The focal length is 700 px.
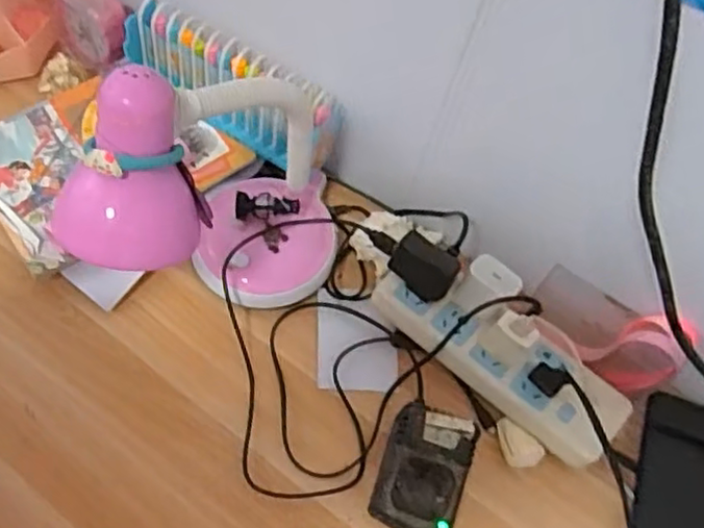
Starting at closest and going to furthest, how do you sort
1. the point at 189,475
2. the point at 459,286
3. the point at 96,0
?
1. the point at 189,475
2. the point at 459,286
3. the point at 96,0

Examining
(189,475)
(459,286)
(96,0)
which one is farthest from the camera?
(96,0)

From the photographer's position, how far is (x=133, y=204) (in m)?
0.51

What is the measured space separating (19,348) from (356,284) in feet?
1.11

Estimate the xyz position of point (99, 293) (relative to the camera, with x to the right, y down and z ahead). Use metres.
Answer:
(-0.246, 0.028, 0.659)

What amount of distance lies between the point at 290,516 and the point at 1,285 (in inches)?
14.22

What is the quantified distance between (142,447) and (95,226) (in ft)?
0.70

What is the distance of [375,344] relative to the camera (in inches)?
26.49

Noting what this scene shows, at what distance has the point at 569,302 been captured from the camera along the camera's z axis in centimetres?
67.6

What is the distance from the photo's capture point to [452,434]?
60.0cm

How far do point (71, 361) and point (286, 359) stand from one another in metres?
0.20

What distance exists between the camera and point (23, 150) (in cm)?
69.1

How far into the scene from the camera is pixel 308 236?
692 mm

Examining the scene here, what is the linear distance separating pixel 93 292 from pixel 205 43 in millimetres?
270

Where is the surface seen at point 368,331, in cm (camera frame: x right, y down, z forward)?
(1.3, 6.5, 67.8)

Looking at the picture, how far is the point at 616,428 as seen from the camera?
0.64 metres

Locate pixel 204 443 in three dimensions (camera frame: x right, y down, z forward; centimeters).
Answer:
(-13.1, 16.0, 60.6)

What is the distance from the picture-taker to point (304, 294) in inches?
26.84

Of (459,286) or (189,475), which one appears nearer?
(189,475)

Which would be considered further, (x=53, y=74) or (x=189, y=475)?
(x=53, y=74)

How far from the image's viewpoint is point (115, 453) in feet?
1.92

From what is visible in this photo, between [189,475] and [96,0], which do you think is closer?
[189,475]

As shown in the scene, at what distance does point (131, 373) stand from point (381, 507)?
25.5cm
